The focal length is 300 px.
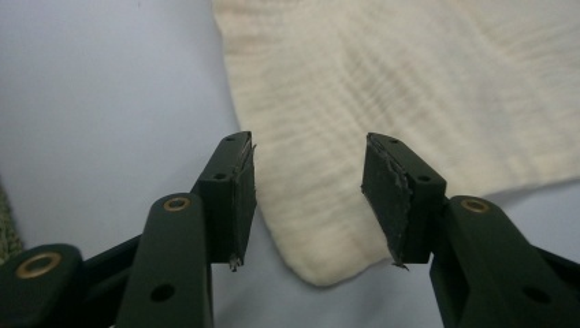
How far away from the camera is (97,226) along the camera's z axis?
0.400 ft

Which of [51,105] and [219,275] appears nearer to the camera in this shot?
[219,275]

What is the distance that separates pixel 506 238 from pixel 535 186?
0.089 meters

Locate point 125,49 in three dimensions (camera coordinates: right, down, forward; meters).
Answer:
(-0.092, -0.064, 0.165)

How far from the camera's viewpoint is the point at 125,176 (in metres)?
0.132

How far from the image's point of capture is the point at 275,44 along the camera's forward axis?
164 millimetres

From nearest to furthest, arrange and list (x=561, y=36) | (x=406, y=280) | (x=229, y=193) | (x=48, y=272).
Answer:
(x=48, y=272) < (x=229, y=193) < (x=406, y=280) < (x=561, y=36)

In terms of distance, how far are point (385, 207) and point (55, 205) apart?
5.29 inches

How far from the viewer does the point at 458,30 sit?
0.165m

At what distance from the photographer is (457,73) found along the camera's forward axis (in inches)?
6.00

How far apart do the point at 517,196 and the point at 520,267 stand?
89mm

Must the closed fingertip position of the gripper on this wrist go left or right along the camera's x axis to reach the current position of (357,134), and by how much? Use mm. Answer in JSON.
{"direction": "right", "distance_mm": 22}

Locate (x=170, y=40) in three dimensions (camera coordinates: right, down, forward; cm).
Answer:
(-6.8, -7.0, 16.8)

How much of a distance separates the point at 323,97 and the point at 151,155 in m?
0.086

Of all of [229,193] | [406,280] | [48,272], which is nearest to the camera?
[48,272]

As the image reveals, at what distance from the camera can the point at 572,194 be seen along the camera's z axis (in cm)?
12.4

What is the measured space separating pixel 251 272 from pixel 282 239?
1.7 centimetres

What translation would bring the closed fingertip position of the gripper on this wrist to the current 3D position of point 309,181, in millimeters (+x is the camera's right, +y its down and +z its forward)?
(-1, 5, 18)

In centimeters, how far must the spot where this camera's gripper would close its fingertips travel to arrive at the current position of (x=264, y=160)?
3.1

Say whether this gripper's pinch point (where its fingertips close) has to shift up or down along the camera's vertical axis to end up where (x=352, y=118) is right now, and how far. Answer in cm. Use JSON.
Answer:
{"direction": "up", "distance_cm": 2.4}

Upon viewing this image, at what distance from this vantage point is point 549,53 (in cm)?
15.6

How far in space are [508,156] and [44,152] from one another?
21.2 cm

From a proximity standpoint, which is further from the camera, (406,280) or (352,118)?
(352,118)

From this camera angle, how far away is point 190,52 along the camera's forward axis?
0.163m

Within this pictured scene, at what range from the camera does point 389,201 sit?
8.7 cm

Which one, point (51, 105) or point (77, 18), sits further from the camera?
point (77, 18)

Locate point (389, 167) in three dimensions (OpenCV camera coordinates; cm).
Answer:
(2.9, 0.1, 8.8)
